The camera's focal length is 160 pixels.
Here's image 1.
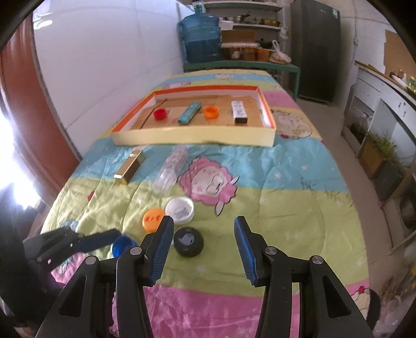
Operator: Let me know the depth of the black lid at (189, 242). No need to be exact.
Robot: 14 cm from the camera.
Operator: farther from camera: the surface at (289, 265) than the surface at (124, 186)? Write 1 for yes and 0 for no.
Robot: 0
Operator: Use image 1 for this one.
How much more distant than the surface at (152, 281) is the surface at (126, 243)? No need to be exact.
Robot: My estimate is 9 cm.
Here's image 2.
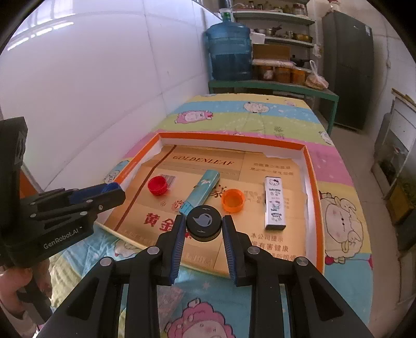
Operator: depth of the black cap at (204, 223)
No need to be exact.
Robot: Its depth is about 12 cm.
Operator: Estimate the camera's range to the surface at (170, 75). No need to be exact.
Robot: Depth: 49 cm.
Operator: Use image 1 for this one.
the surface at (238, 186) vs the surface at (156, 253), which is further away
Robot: Looks like the surface at (238, 186).
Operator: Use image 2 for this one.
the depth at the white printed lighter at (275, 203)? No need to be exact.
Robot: It's about 19 cm away.
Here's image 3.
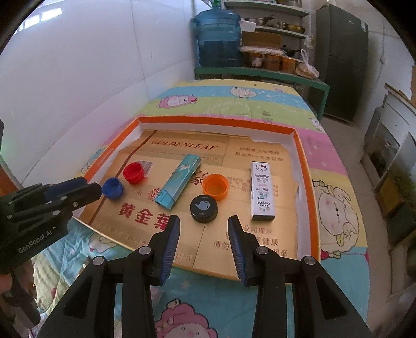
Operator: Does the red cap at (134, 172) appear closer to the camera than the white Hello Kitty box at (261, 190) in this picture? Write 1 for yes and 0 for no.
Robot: 0
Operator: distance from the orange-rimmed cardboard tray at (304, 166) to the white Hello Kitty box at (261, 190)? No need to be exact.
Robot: roughly 7 cm
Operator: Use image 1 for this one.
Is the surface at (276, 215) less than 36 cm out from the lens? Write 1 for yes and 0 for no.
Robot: 1
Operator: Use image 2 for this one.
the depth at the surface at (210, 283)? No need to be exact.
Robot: Maybe 14 cm.
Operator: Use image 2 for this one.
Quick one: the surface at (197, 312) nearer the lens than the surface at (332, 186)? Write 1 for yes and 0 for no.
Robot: 1
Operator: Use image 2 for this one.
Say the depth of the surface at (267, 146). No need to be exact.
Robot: Roughly 27 cm.
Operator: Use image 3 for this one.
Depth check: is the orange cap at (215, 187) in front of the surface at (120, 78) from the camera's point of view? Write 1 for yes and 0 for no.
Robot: 1
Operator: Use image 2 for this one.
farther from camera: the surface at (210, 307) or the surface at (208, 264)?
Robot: I think the surface at (208, 264).
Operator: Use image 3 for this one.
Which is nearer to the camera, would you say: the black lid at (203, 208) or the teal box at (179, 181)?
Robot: The black lid.
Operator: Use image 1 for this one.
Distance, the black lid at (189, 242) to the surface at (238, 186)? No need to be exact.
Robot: Straight line: 9 cm.
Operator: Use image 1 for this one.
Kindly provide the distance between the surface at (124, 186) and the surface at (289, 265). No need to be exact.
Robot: Somewhere around 22 cm.
